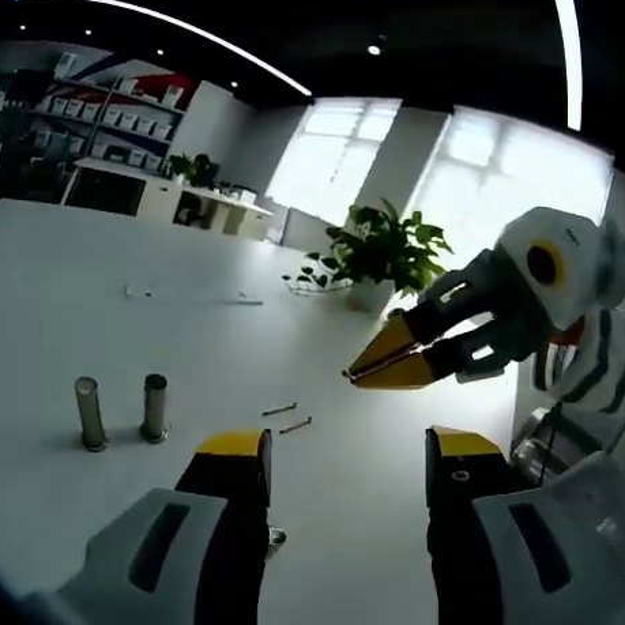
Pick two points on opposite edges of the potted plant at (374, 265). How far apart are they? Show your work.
Actual span ≈ 28.9 cm
Edge pixels: (336, 227), (402, 293)
Span in pixels = √((402 - 336)² + (293 - 227)²) = 93 px
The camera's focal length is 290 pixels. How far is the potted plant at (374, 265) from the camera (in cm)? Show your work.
Distance = focal length · actual span / span in pixels = 290 · 28.9 / 93 = 90.1 cm
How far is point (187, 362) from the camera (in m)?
0.31
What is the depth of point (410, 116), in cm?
263.9
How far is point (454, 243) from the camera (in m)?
2.43
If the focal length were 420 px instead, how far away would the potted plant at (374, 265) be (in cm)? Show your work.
Distance = focal length · actual span / span in pixels = 420 · 28.9 / 93 = 130.5 cm
